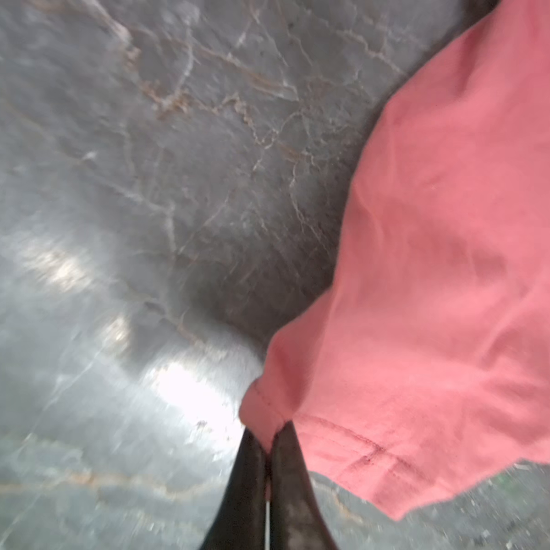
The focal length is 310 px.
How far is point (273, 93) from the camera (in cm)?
9.6
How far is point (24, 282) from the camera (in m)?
0.094
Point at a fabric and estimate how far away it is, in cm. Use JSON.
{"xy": [503, 335], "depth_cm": 13.2}
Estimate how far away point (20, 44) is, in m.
0.079
